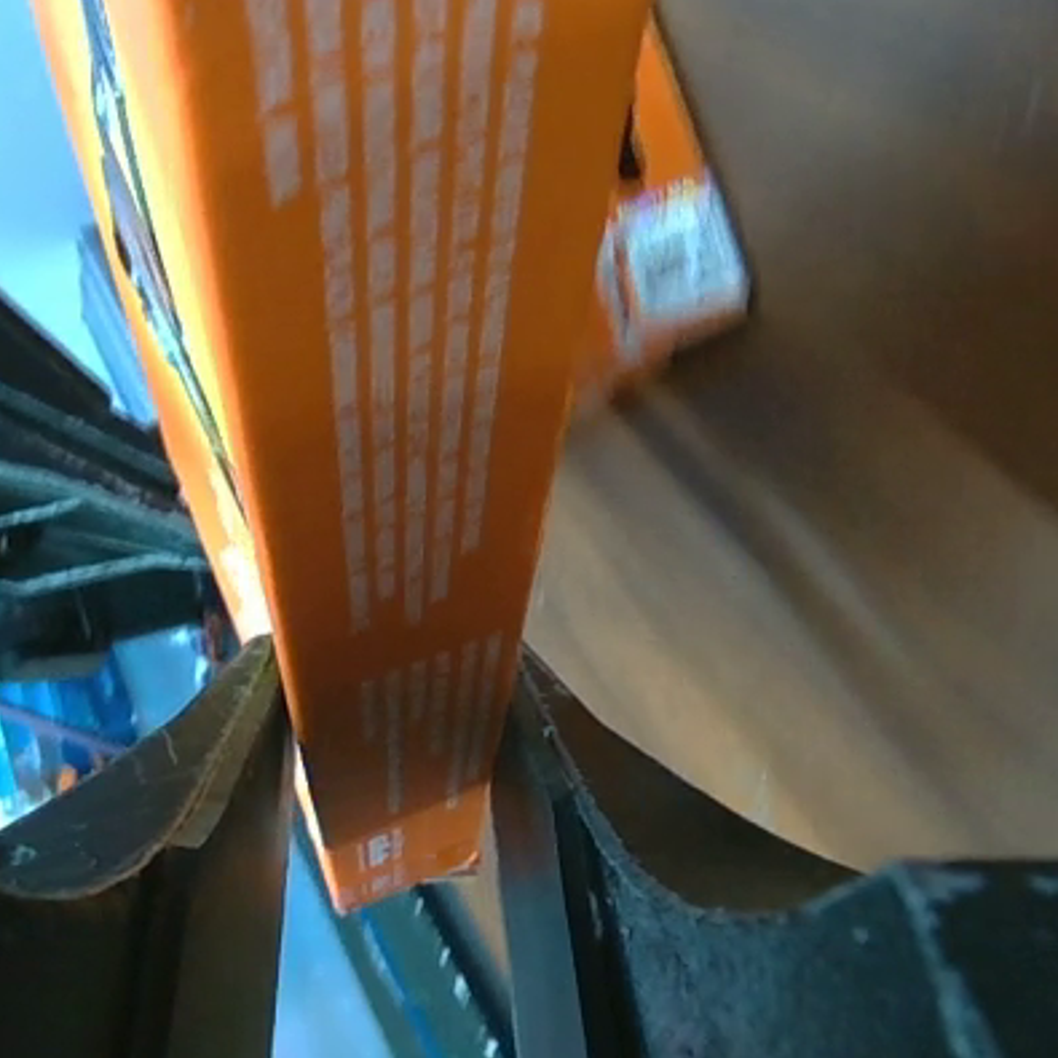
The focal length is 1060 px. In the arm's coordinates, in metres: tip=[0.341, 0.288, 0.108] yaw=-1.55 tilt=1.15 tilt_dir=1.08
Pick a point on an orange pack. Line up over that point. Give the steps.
Orange pack: pixel (344, 89)
Spot straight below the gripper: (868, 531)
Offset right in the image ≈ 0.066 m, ignoring height (the point only appears left of the landing spot because of the viewpoint)
Offset up in the image ≈ 0.076 m
Image right, in the arm's axes = (cos(yaw), sin(yaw)) = (cos(-1.55), sin(-1.55)) = (0.021, -1.000)
Image up, in the arm's axes = (-sin(yaw), cos(yaw)) = (1.000, 0.021)
Move = offset right · image right + offset up · image up = 0.066 · (0.021, -1.000) + 0.076 · (1.000, 0.021) = (0.077, -0.064) m
New position = tip + move = (0.341, 0.288) + (0.077, -0.064) = (0.418, 0.224) m
Distance to move = √(0.077² + (-0.064)²) = 0.100 m
Lined up before moving (within 0.02 m)? 0.100 ≥ 0.02, so no
